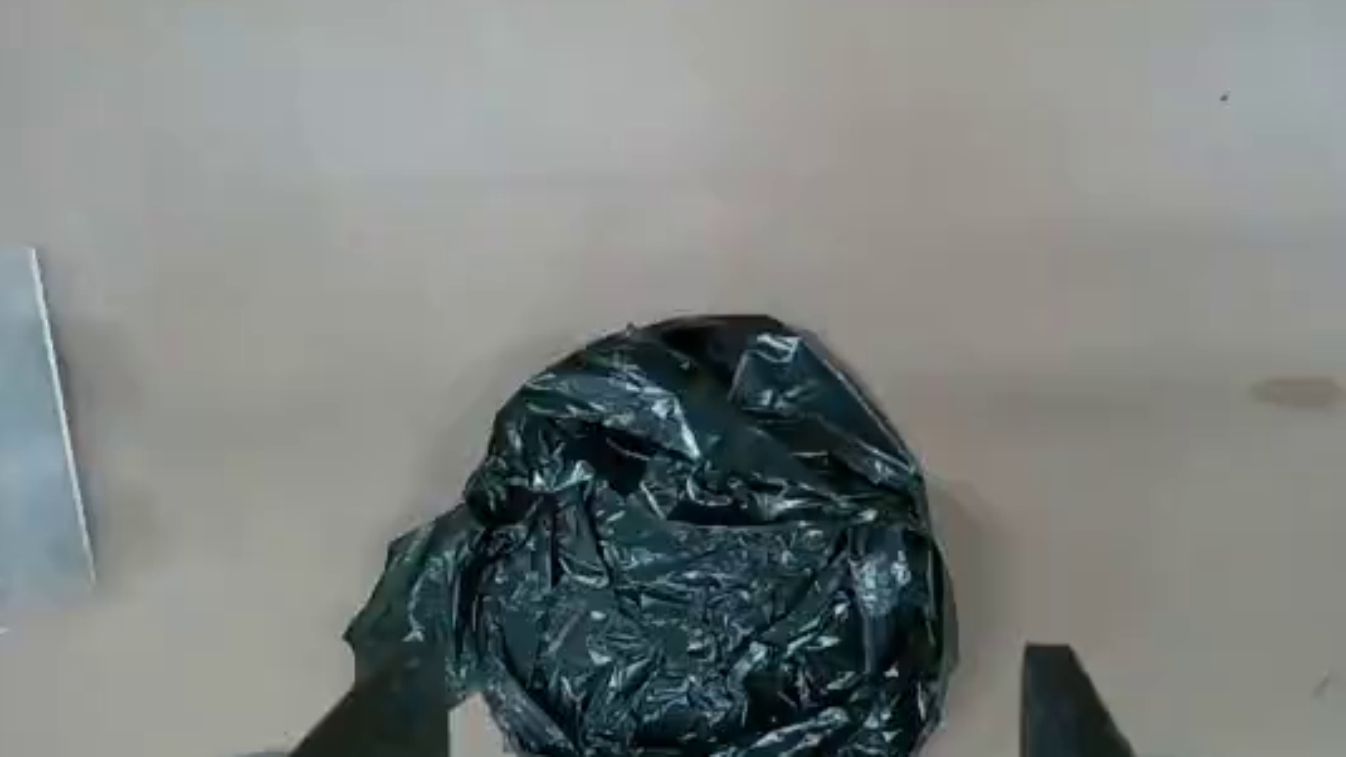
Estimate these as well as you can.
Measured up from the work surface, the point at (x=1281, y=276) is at 0.000 m.
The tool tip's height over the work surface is 0.465 m.
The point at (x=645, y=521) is 0.032 m above the work surface.
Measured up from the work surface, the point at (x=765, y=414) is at 0.051 m.
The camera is 0.609 m above the work surface.
